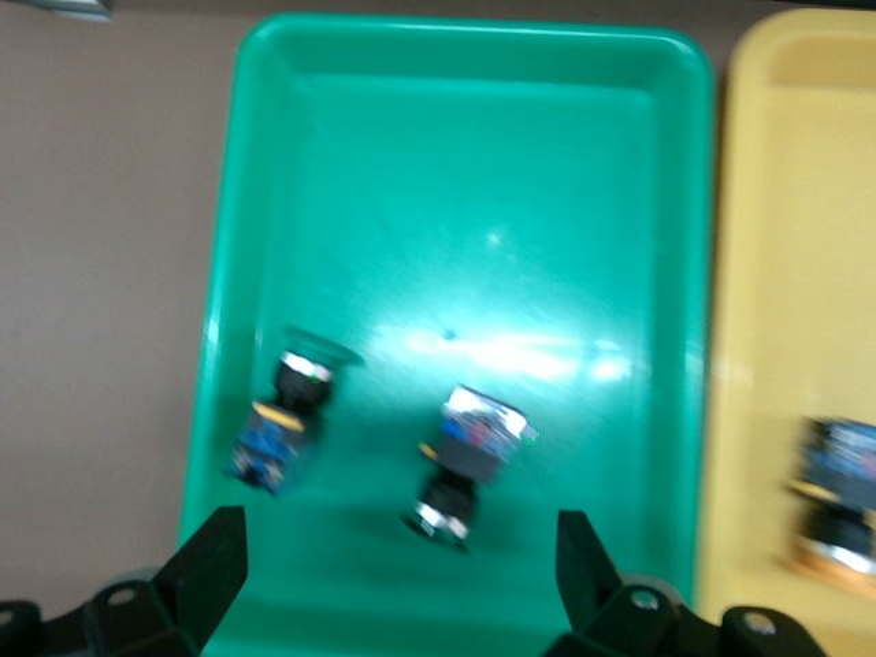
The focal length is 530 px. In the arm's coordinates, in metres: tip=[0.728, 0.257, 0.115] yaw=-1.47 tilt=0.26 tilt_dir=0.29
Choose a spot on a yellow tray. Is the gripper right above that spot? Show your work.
Yellow tray: pixel (795, 279)
Spot straight below the gripper: (428, 480)
Gap right in the picture ~ 0.197 m
Gap up in the picture ~ 0.101 m
Picture right, in the arm's axes = (cos(yaw), sin(yaw)) = (cos(-1.47), sin(-1.47)) = (0.101, -0.995)
Picture up, in the arm's axes = (-sin(yaw), cos(yaw)) = (0.995, 0.101)
Move = gap right * picture right + gap up * picture up = 0.197 * (0.101, -0.995) + 0.101 * (0.995, 0.101) = (0.120, -0.186) m
Goal = tip + move = (0.728, 0.257) + (0.120, -0.186) = (0.848, 0.071) m
Length of the move = sqrt(0.120**2 + (-0.186)**2) = 0.221 m
Lined up (within 0.02 m)? 0.221 >= 0.02, so no
